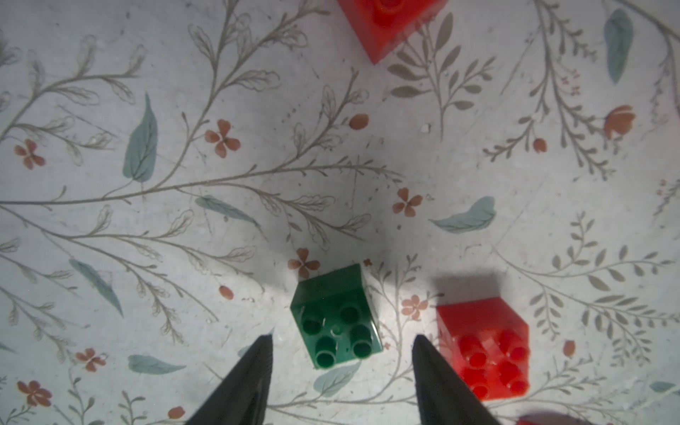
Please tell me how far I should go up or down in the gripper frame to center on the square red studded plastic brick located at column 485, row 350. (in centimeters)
down: 0.4 cm

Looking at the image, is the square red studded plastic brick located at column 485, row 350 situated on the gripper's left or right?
right

